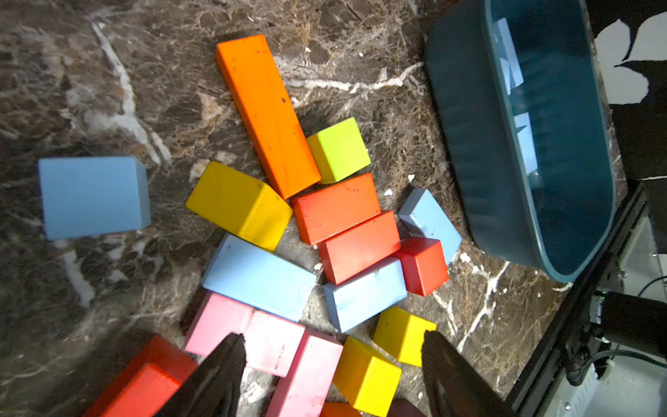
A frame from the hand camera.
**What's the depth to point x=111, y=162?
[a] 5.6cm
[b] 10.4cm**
[b]

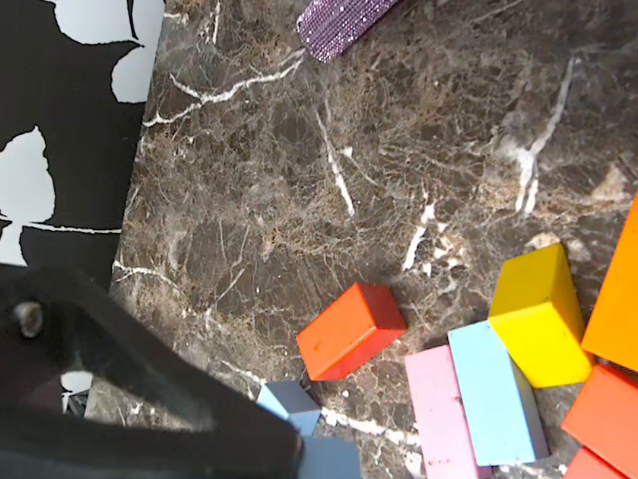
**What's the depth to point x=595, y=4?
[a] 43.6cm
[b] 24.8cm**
[b]

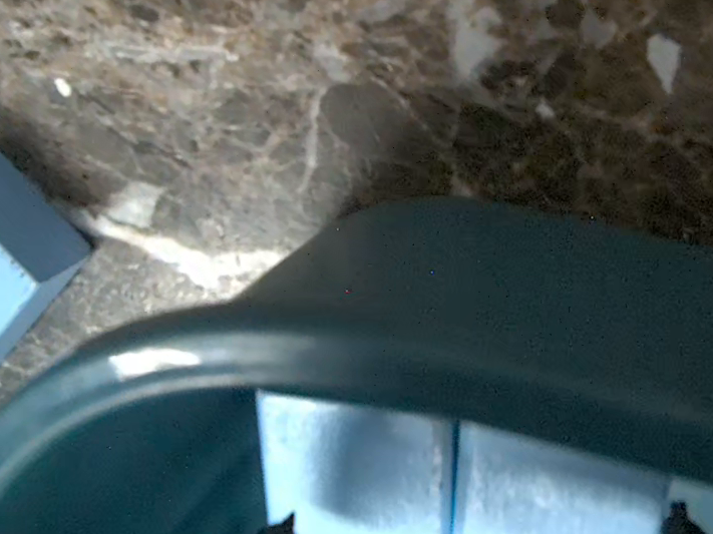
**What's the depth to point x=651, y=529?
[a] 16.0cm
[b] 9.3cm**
[b]

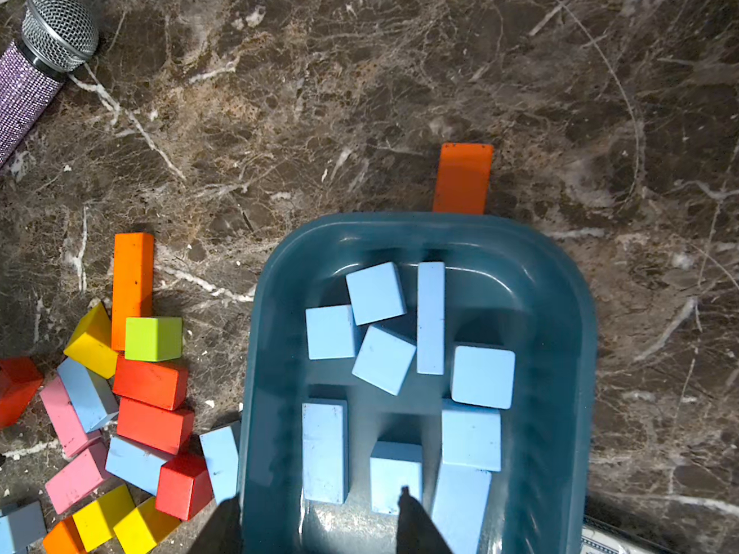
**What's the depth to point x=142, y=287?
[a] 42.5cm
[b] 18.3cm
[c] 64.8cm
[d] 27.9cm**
[d]

